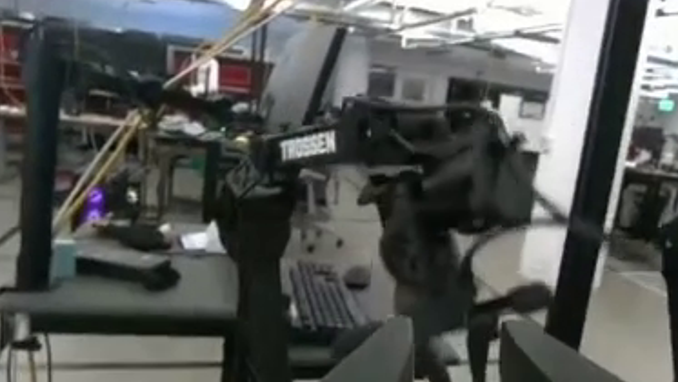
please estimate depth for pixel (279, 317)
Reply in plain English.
That's 27.1 inches.
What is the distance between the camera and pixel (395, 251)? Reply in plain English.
Approximately 19.2 inches.
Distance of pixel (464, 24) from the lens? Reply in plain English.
It's 196.7 inches away.
